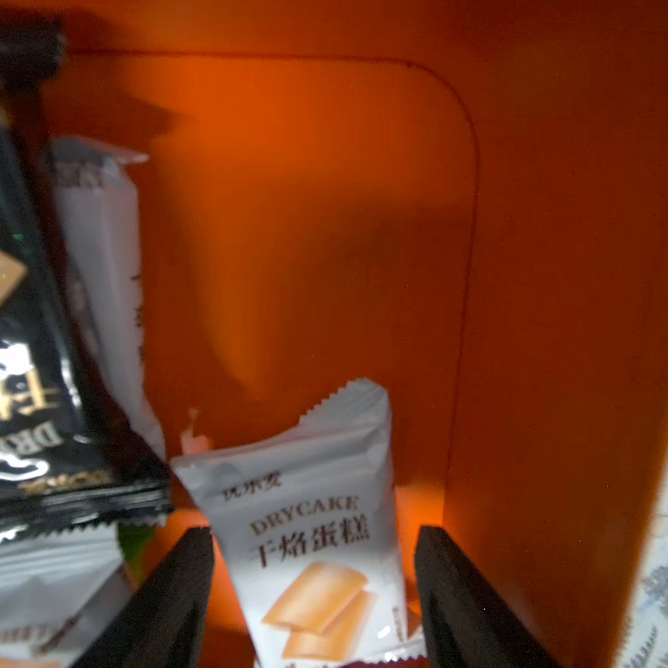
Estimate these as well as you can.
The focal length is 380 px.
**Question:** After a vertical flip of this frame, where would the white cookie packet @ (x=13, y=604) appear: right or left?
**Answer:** Left.

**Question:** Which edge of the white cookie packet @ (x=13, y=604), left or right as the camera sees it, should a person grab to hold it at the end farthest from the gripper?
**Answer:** Left.

